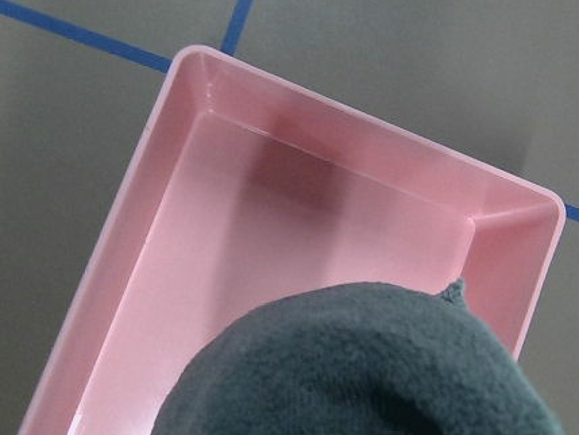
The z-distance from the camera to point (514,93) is 0.477 m.
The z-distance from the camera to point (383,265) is 0.454 m.
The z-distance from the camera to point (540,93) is 0.479 m.
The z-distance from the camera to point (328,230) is 0.452 m.
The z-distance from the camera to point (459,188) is 0.417 m.
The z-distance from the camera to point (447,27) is 0.475 m.
